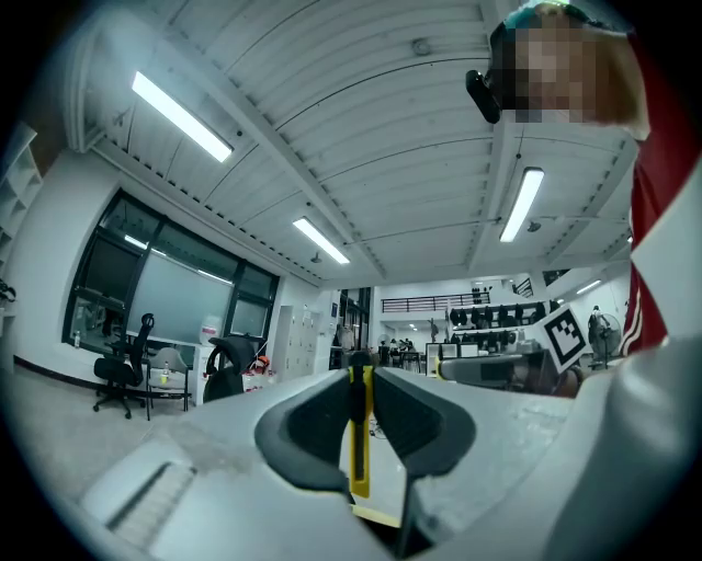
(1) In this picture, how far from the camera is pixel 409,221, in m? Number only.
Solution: 2.212
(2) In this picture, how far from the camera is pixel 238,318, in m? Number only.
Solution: 2.769
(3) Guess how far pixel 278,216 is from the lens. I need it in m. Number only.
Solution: 2.247
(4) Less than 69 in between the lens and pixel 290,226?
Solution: No.
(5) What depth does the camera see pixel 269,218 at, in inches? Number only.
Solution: 90.0
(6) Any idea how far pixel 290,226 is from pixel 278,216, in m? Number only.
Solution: 0.263
